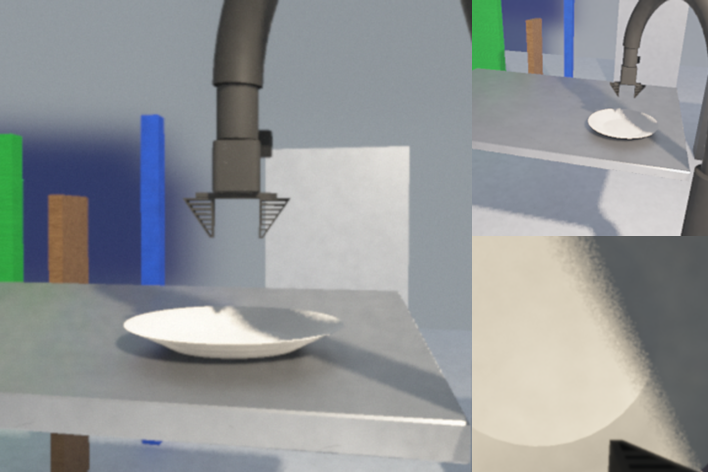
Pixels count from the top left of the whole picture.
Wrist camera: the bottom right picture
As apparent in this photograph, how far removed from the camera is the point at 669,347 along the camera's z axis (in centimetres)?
22.8

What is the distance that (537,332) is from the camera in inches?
8.72

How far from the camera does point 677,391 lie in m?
0.233

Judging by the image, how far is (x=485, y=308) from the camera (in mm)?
215

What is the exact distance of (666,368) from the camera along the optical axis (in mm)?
232

